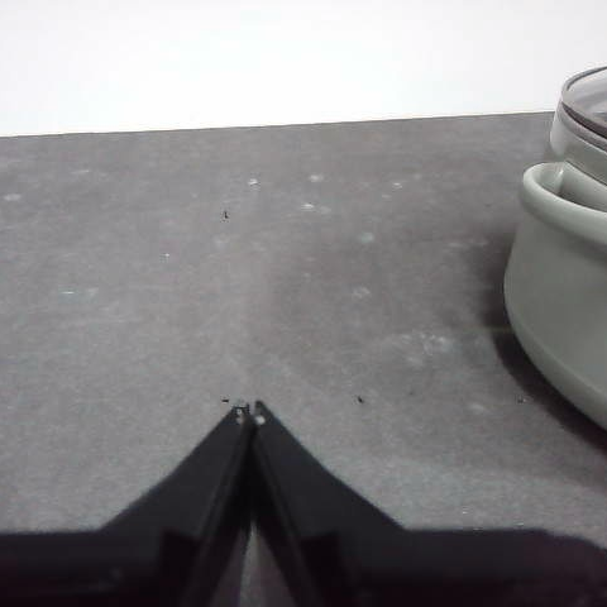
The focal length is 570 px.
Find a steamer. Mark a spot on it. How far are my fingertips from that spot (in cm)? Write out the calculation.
Where the fingertips would meet: pixel (249, 420), depth ≈ 13.3 cm
Steamer: pixel (582, 305), depth ≈ 24.8 cm
Forward = object depth - fingertip depth = 24.8 - 13.3 = 11.5 cm
Right of the fingertips ≈ 14.3 cm
Down from the fingertips ≈ -2.6 cm
Straight-line distance = sqrt(forward^2 + right^2 + down^2) = sqrt(11.5^2 + 14.3^2 + (-2.6)^2) = 18.5 cm
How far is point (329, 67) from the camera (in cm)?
72.4
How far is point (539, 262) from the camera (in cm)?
26.9
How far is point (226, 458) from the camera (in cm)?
10.1
